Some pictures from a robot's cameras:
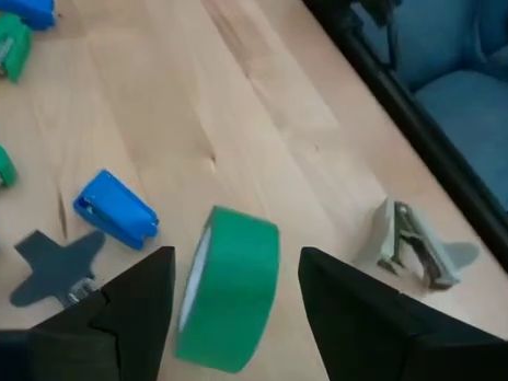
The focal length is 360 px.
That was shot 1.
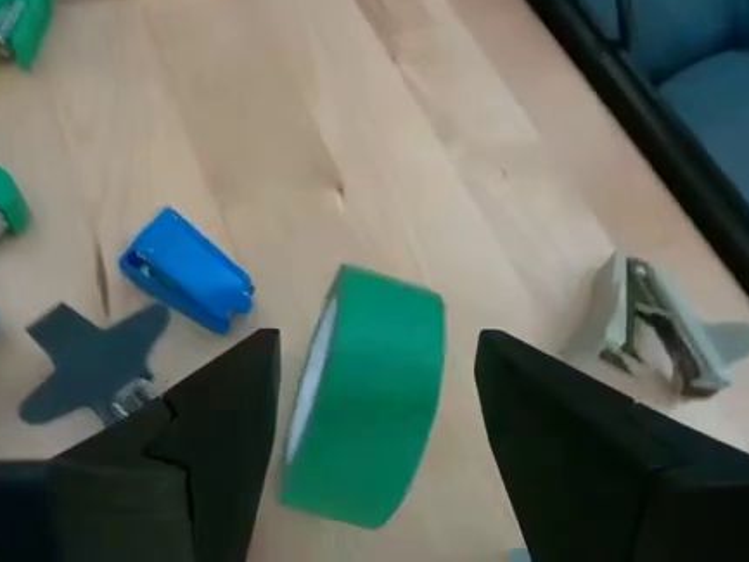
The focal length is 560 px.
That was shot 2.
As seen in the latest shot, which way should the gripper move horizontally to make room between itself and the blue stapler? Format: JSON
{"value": "right"}
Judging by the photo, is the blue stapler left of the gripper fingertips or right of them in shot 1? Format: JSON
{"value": "left"}
